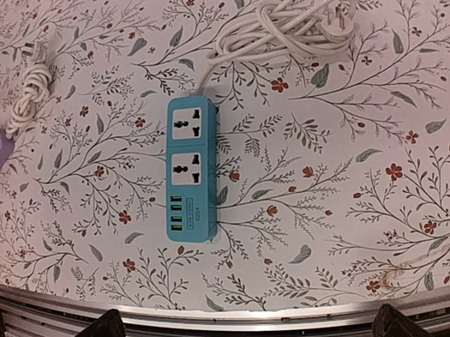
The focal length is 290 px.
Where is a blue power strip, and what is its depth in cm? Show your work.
Position in the image: (191, 213)
Edge pixels: (191, 96), (191, 242)
Size in the image = 242 - 96 = 146 px
Physical size ≈ 15.8 cm
Depth = focal length · physical size / size in the image = 290 · 15.8 / 146 = 31.4 cm
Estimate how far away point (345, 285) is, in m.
0.298
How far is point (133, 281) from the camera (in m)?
0.346
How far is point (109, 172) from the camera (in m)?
0.360
